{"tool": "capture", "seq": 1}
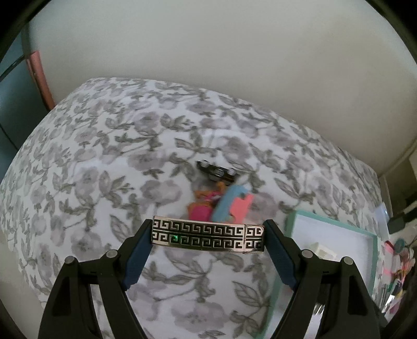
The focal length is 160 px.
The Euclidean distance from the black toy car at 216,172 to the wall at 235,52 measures 34.8 cm.
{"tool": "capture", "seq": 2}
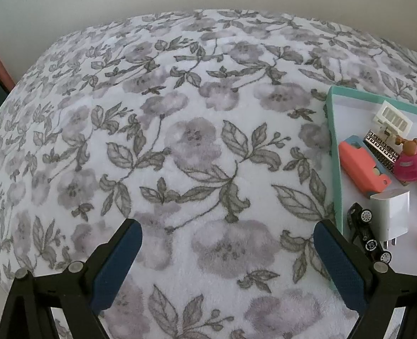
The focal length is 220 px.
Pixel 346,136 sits 22.2 cm from the camera.
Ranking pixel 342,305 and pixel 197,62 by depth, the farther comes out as pixel 197,62.
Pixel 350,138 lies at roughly 19.8 cm from the camera.
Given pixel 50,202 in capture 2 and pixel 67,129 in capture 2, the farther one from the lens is pixel 67,129 in capture 2.
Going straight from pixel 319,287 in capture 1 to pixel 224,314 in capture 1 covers 19.1 cm.
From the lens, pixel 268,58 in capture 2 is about 30.2 cm away.
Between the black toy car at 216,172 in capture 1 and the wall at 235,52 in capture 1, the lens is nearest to the black toy car.
